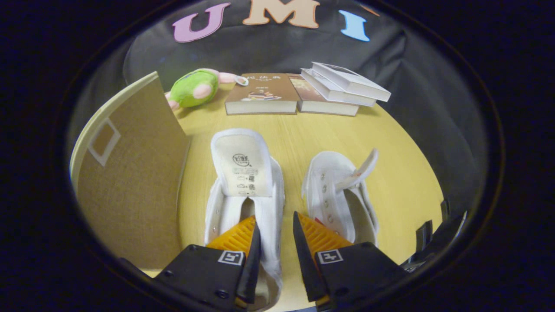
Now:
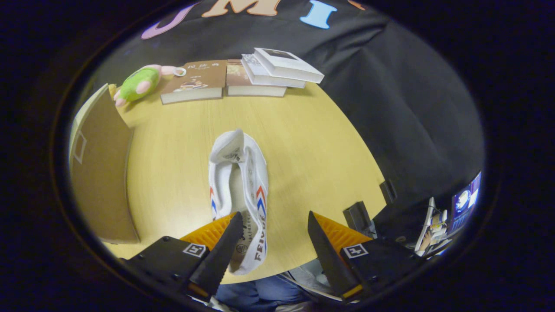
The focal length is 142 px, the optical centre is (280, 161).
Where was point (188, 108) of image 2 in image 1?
[259, 122]
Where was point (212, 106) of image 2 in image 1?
[286, 122]
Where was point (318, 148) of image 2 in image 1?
[397, 170]
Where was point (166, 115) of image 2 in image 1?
[232, 127]
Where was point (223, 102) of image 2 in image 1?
[297, 119]
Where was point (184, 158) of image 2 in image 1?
hidden
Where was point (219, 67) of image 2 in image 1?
[282, 80]
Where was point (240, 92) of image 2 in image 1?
[314, 109]
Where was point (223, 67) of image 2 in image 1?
[286, 81]
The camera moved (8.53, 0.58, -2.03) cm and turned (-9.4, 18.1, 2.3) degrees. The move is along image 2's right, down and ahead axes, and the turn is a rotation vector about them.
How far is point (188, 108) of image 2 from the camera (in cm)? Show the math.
In image 1: (259, 122)
Lens distortion: too large to triangulate
Estimated depth ≈ 26.8 cm
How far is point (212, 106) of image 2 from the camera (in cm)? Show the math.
In image 1: (286, 122)
Lens distortion: too large to triangulate
Estimated depth ≈ 29.4 cm
